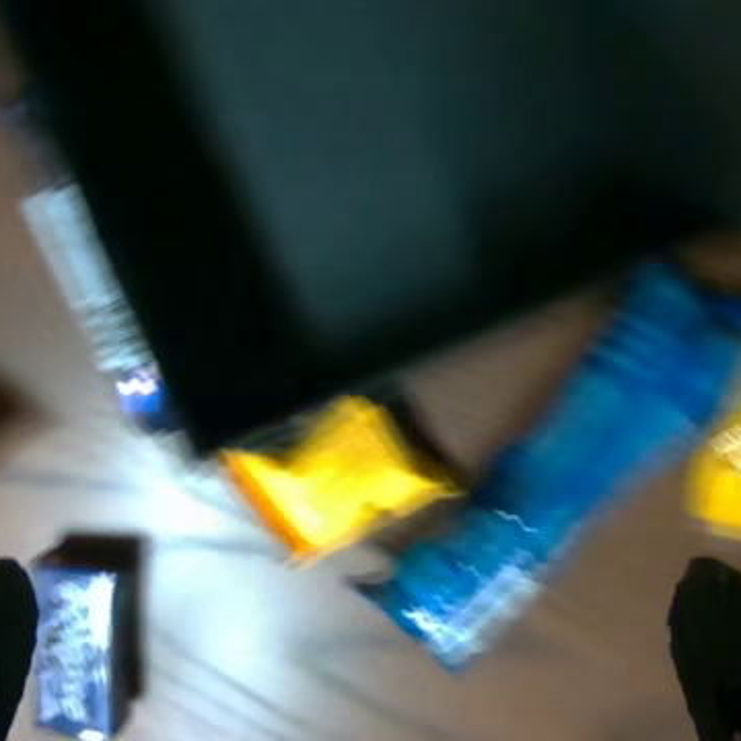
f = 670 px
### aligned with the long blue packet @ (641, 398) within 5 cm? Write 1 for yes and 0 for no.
0

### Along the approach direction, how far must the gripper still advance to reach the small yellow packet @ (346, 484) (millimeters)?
142 mm

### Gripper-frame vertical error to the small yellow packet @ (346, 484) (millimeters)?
down by 76 mm

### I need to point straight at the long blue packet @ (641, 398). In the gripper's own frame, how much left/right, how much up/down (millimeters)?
right by 104 mm, down by 36 mm

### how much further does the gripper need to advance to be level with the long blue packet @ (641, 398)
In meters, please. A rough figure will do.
0.14 m

